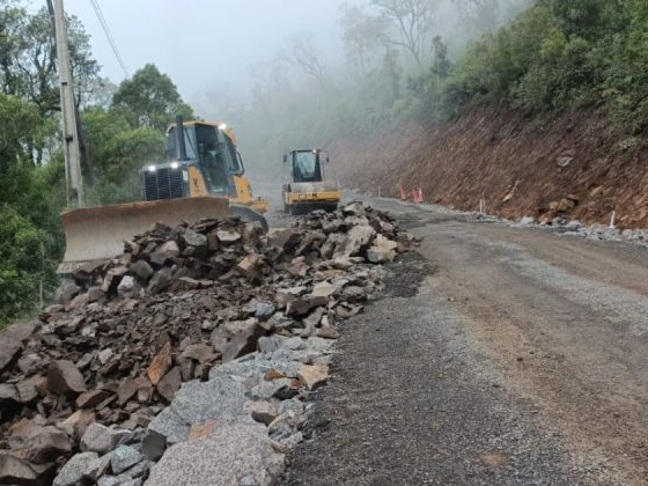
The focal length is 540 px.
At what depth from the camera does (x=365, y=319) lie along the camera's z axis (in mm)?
6460

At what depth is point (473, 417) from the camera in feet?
12.0

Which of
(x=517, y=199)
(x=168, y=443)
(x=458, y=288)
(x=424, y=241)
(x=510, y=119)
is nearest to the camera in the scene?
(x=168, y=443)

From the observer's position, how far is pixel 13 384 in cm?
601

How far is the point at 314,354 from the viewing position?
17.6 ft

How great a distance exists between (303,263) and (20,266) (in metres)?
6.40

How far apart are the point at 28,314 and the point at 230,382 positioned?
278 inches

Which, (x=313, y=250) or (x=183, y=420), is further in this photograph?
(x=313, y=250)

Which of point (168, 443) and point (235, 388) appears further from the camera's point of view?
point (235, 388)

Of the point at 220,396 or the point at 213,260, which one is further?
the point at 213,260

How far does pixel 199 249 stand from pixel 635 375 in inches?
258

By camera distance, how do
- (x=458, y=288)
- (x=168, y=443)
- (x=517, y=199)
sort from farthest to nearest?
(x=517, y=199) > (x=458, y=288) > (x=168, y=443)

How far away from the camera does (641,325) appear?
5306 millimetres

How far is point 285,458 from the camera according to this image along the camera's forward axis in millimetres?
3339

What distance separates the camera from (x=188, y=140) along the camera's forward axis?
46.0 ft

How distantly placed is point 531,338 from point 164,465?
3.52m

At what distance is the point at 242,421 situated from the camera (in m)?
3.88

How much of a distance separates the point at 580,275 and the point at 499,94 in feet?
59.8

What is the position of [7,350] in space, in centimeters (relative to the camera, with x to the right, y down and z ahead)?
(-383, 130, 651)

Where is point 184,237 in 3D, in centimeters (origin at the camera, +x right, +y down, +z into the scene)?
(-233, -9, 902)

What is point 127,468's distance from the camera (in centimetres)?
381

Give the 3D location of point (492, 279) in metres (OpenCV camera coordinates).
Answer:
(2.42, 0.53, 7.84)

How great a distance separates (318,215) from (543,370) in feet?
30.9
